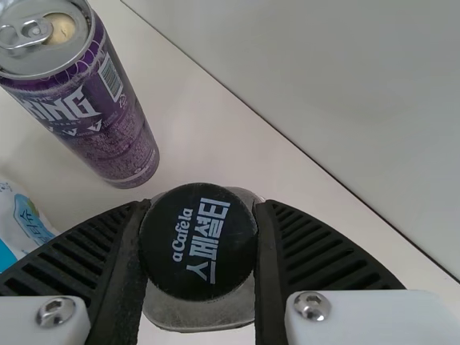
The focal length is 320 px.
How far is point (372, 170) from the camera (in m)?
0.249
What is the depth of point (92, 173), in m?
0.277
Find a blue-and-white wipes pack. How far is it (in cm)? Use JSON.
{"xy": [7, 226], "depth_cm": 21.5}
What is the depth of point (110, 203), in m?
0.269
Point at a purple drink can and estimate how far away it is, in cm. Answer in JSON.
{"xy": [46, 50], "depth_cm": 13.2}
